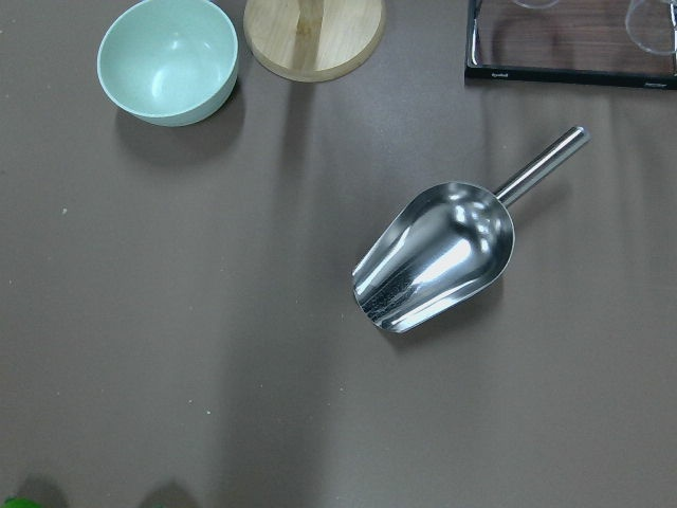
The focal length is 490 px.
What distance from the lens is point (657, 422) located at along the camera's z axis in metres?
0.401

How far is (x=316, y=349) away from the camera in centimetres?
43.5

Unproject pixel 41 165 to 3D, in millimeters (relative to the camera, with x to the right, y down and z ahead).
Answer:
(-305, -89, 500)

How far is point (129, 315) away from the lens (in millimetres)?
455

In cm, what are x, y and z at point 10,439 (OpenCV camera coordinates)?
(-29.4, 16.7, 43.4)

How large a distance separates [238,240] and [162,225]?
0.254 feet

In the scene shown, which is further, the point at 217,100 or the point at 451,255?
the point at 217,100

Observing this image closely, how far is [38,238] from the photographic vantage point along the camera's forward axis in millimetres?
480

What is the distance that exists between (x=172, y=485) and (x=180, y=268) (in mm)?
189

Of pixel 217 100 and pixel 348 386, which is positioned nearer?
pixel 348 386

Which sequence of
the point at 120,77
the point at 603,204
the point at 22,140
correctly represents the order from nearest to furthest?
1. the point at 603,204
2. the point at 120,77
3. the point at 22,140

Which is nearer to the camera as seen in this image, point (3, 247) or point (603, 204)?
point (603, 204)

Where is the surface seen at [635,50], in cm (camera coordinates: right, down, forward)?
(29.1, -19.9, 48.0)

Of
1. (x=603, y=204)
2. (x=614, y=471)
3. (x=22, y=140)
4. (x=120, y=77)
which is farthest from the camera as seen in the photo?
(x=22, y=140)

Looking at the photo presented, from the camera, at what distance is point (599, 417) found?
405 mm

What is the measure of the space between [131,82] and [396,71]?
266 millimetres

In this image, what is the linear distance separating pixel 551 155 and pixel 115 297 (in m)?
0.409

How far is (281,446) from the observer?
1.368 ft

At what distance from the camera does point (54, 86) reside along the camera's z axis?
52.3 centimetres

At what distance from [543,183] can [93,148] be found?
1.465ft

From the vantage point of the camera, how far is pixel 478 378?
0.419 m

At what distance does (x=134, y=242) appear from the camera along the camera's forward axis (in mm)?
472

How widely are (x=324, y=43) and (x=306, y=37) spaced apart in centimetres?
2.0
